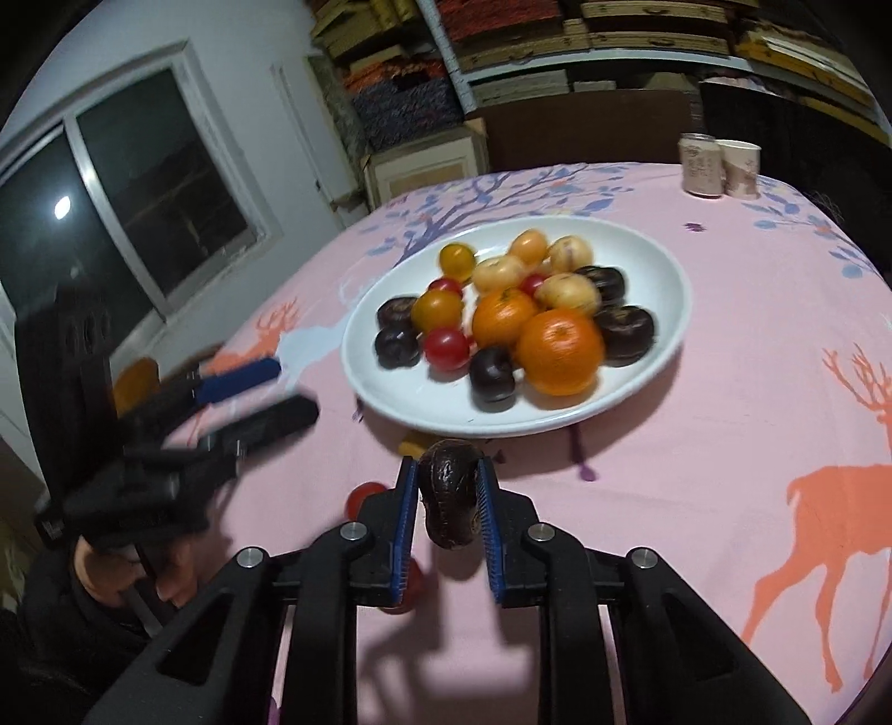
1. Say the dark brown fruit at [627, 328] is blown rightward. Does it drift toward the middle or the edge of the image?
the edge
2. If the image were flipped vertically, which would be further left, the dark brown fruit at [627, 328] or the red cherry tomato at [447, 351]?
the red cherry tomato
